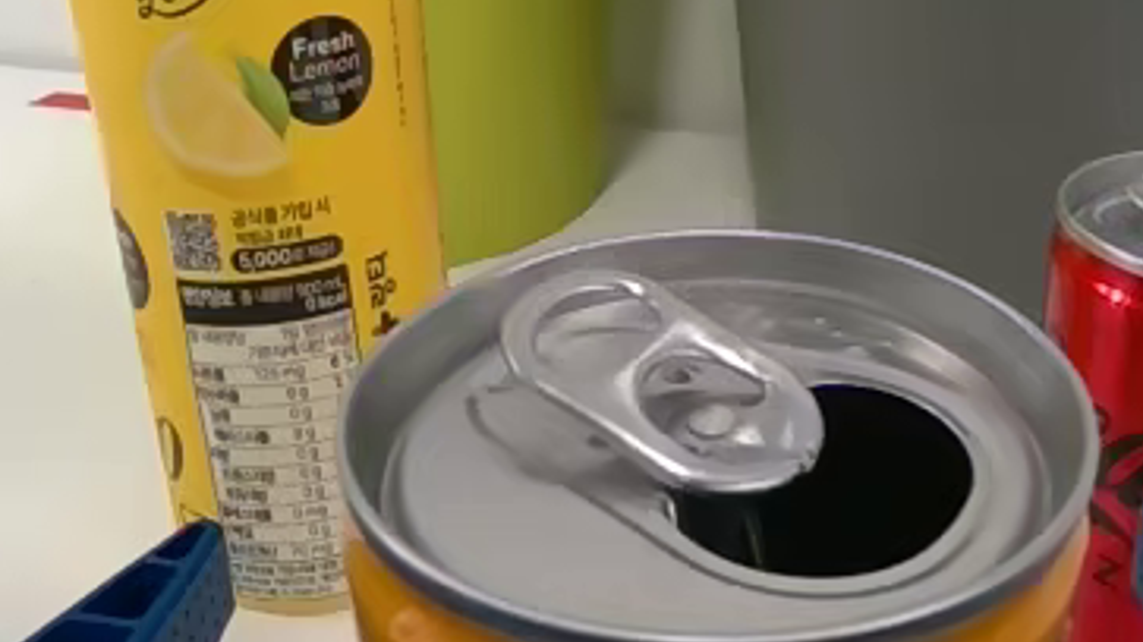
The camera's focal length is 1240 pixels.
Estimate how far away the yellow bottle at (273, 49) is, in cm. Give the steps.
Actual size ≈ 6.0 cm
Edges: (90, 85), (421, 21)
Size in the image = √((421 − 90)² + (85 − 21)²) = 337 px
Depth = focal length × actual size ÷ size in the image = 1240 × 6.0 ÷ 337 = 22.1 cm
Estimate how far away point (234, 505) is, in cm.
24.7
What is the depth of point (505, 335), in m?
0.094
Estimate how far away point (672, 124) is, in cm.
53.5
